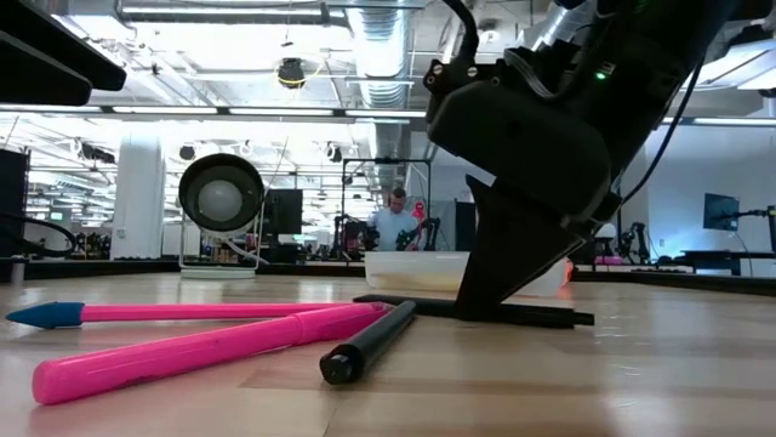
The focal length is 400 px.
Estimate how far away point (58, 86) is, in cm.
15.8
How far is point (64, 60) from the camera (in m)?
0.20
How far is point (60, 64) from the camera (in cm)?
15.8
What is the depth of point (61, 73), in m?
0.16
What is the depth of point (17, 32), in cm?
18.8
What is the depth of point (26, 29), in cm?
18.8
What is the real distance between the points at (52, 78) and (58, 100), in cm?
0.9
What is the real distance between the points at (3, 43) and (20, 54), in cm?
0.5
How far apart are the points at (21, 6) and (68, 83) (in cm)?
6.6
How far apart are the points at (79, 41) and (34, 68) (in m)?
0.05
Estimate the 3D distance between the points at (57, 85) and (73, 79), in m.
0.006
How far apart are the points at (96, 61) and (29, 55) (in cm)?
5.2
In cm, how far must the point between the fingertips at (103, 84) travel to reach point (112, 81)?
2.1
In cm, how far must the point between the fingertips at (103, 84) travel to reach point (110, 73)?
2.1
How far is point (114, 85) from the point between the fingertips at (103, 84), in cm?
2.1
